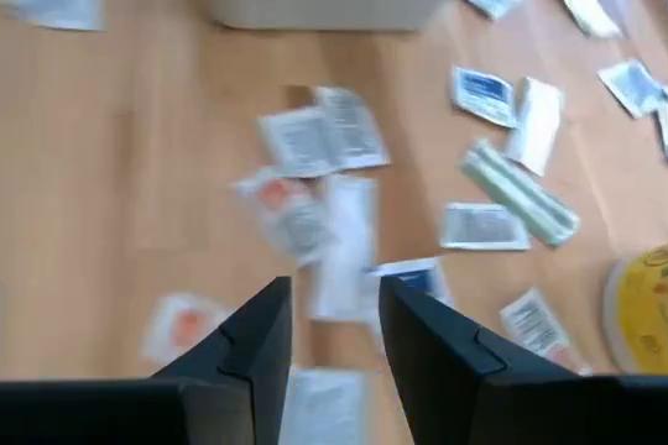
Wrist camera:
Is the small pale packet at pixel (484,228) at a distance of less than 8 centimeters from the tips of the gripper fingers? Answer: no
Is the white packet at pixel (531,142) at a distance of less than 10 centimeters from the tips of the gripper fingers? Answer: no
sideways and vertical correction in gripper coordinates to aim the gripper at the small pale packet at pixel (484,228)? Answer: 10.7 centimeters right; 3.9 centimeters down
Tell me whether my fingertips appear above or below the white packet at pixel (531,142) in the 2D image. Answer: below
